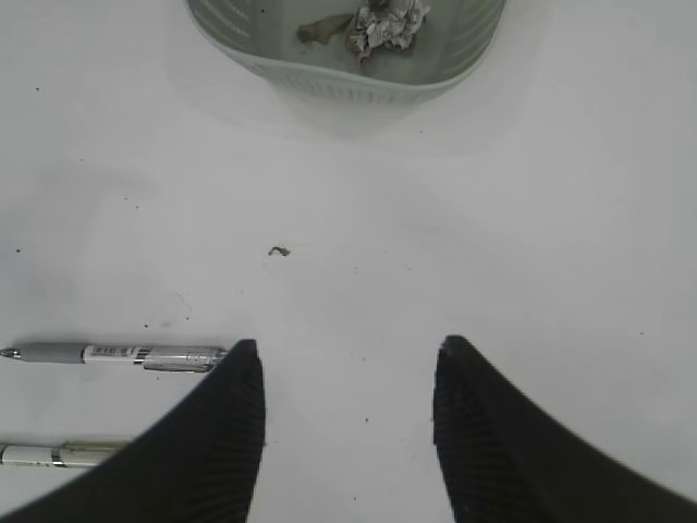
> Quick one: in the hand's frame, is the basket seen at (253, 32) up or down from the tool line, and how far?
5 cm up
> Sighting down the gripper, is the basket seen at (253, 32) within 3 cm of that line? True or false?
false
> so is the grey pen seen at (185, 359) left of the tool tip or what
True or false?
true
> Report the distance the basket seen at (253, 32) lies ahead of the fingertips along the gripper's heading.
approximately 26 cm
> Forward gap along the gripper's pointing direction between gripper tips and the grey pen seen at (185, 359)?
approximately 18 cm
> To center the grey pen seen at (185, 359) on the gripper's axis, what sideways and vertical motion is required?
10 cm left, then 13 cm down
